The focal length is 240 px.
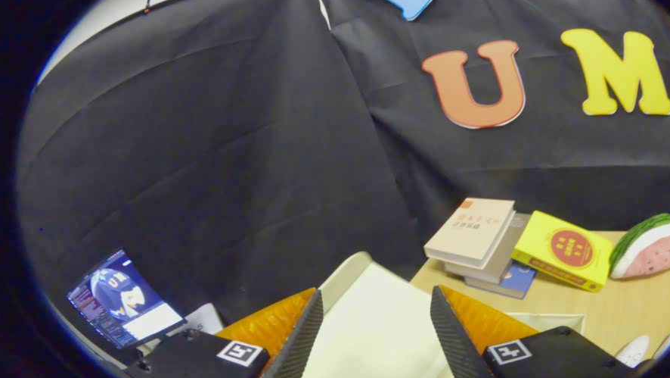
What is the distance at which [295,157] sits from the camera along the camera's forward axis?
2.628ft

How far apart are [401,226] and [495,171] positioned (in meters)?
0.466

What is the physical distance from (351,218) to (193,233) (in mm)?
561

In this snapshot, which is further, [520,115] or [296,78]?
[296,78]

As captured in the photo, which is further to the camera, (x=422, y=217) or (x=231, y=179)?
(x=422, y=217)

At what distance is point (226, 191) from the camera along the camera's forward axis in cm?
71.0

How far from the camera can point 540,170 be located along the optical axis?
1.808ft

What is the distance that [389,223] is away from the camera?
95.7 cm

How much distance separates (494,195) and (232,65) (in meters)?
1.041

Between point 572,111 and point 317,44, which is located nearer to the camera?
point 572,111

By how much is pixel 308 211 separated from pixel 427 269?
1.441 feet

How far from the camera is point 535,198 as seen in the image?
59.2 cm

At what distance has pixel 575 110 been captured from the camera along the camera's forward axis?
0.389 metres

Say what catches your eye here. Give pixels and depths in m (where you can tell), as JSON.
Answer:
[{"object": "yellow box", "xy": [564, 250], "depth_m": 0.358}, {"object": "watermelon-slice toy", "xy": [652, 246]}, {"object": "lit screen", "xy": [123, 299]}, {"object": "storage box", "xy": [373, 344]}, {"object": "wooden table", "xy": [637, 303]}]

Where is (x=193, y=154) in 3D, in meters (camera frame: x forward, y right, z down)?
(0.654, -0.442, -0.118)

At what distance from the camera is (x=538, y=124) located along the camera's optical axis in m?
0.507

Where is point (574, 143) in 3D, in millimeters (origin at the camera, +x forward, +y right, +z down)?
(429, 674, -159)

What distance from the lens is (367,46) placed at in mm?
820
